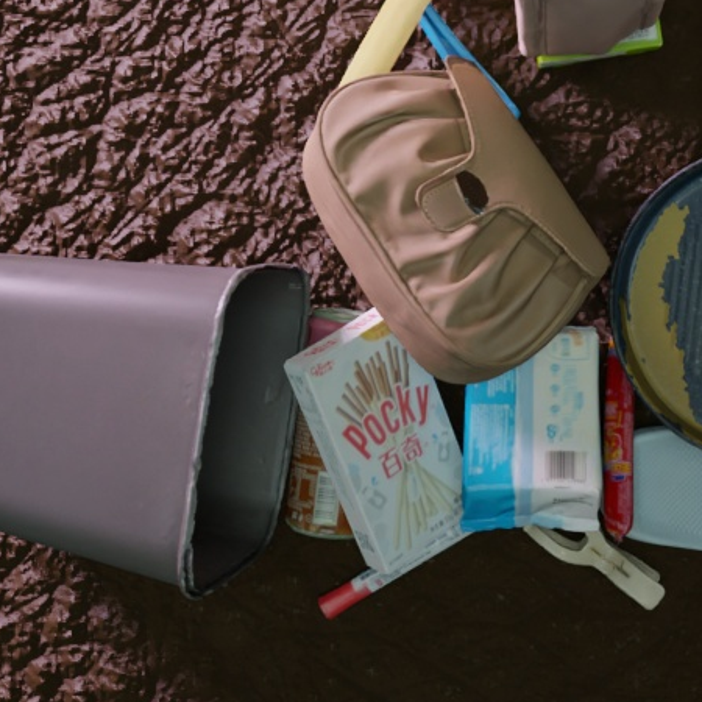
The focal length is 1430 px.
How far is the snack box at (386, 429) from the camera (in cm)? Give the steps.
Endpoints: (334, 332), (436, 555)
True size ≈ 15.9 cm
Size in pixels = √((436 - 334)² + (555 - 332)²) = 245 px
Depth = focal length · true size / size in pixels = 1430 · 15.9 / 245 = 92.8 cm
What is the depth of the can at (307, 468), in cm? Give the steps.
Endpoints: (327, 306), (320, 539)
True size ≈ 15.5 cm
Size in pixels = √((327 - 320)² + (539 - 306)²) = 233 px
Depth = focal length · true size / size in pixels = 1430 · 15.5 / 233 = 95.1 cm
